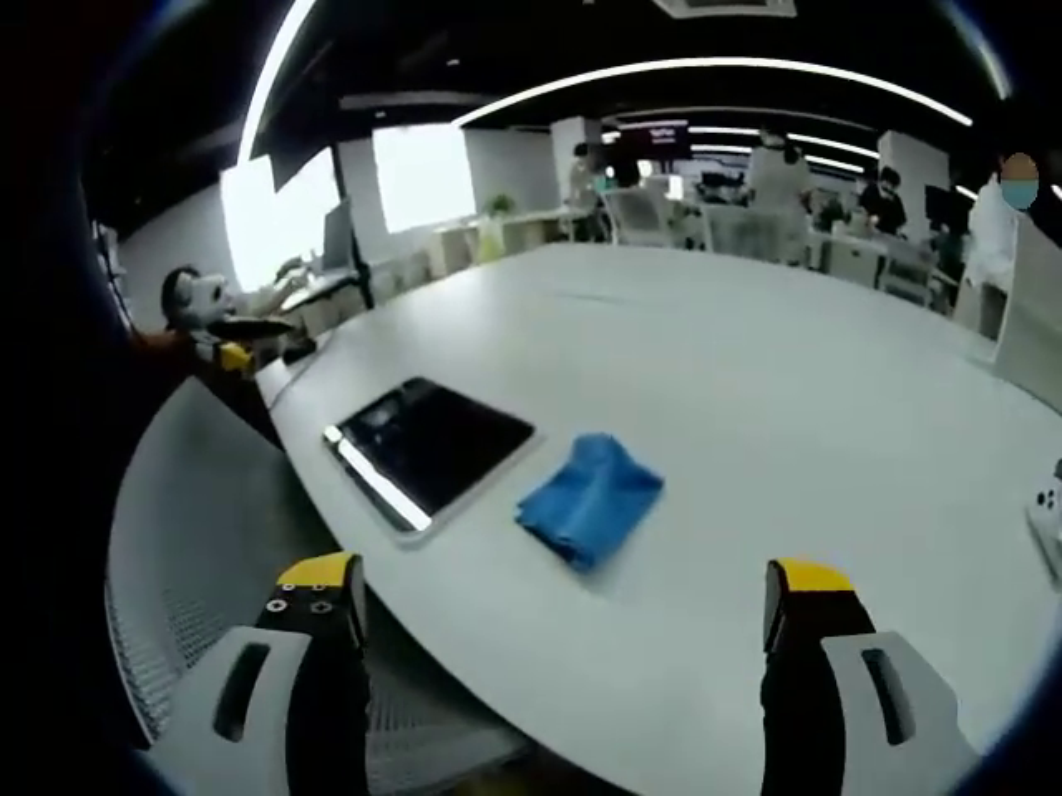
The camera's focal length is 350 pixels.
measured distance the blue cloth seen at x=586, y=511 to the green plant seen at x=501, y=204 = 4929 mm
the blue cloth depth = 214 mm
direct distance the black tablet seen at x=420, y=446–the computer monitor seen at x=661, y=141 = 3104 mm
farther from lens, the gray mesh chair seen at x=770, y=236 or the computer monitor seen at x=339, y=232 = The gray mesh chair
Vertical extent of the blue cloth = 28 mm
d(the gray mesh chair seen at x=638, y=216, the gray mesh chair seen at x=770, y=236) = 941 mm
